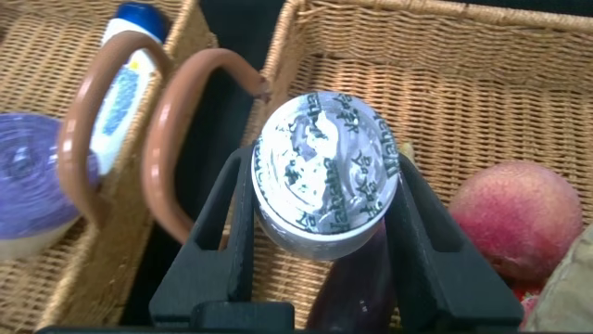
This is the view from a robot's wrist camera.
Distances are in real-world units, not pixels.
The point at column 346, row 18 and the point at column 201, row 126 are 15.6 centimetres apart.
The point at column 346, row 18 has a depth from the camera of 24.8 centimetres.
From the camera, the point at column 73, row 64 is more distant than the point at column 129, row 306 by 7.7 centimetres.
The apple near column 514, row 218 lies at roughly 16.5 centimetres from the camera.
